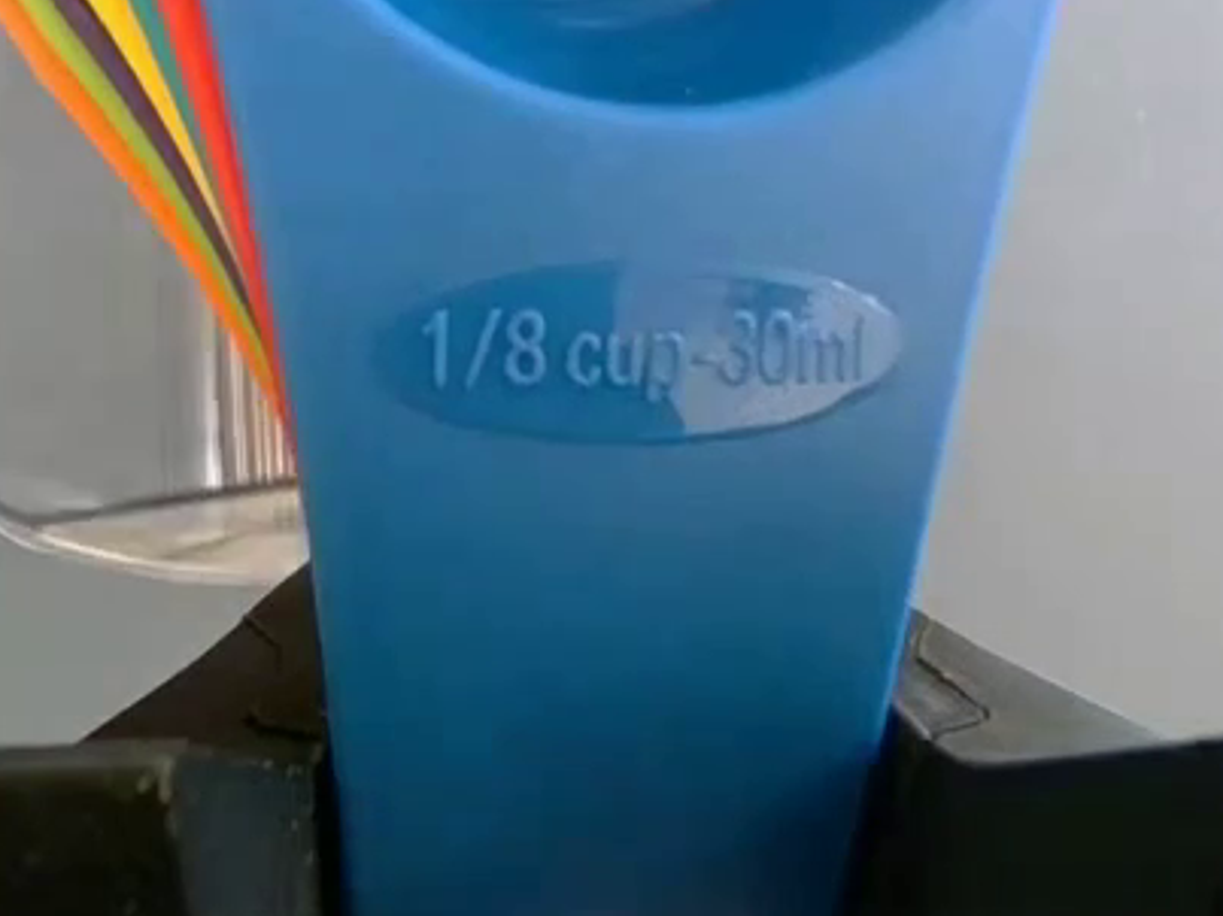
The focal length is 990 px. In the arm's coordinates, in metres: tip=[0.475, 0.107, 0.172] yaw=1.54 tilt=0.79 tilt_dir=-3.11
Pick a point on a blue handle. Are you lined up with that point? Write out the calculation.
Blue handle: pixel (629, 450)
Spot straight below the gripper: (586, 561)
Gap right in the picture ≈ 0.000 m
Gap up in the picture ≈ -0.008 m (as if seen from straight overhead; perspective puts the point's pixel above the landing spot)
Picture right, in the arm's axes = (cos(yaw), sin(yaw)) = (cos(1.54), sin(1.54)) = (0.031, 1.000)
Picture up, in the arm's axes = (-sin(yaw), cos(yaw)) = (-1.000, 0.031)
Move = gap right · picture right + gap up · picture up = 0.000 · (0.031, 1.000) + (-0.008) · (-1.000, 0.031) = (0.008, 0.000) m
Target = tip + move = (0.475, 0.107) + (0.008, 0.000) = (0.483, 0.107) m
Length of the move = √(0.008² + 0.000²) = 0.008 m
Lined up (within 0.02 m)? 0.008 < 0.02, so yes
